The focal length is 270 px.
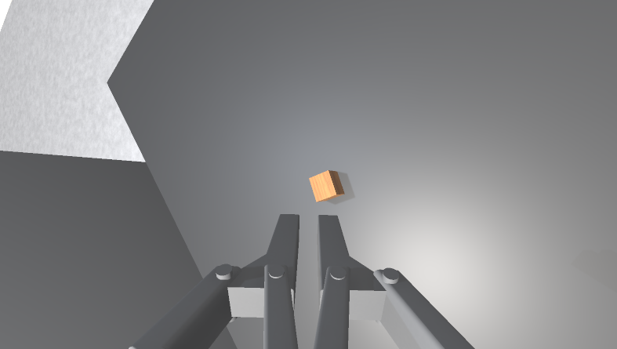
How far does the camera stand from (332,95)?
0.340 metres

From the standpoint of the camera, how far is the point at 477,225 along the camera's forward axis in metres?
0.263

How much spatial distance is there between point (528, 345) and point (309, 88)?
0.346 m

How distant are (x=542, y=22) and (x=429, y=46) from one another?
0.094 meters

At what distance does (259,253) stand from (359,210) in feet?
0.524

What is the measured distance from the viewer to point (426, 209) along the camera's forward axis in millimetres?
284

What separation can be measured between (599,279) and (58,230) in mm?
827

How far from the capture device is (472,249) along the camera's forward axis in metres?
0.264

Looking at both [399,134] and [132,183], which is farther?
[132,183]

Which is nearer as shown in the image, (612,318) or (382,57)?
(612,318)

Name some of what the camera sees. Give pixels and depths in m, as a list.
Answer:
- block [326, 186]: 0.310 m

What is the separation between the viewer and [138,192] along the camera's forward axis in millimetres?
767

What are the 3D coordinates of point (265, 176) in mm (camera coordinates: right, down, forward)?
(-61, 2, 383)

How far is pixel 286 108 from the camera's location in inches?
14.61

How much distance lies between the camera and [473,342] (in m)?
0.261

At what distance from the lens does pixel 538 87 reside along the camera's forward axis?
0.244 metres

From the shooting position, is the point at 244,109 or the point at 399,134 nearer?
the point at 399,134

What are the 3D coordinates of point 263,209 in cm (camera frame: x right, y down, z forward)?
(-6.3, 5.0, 38.2)
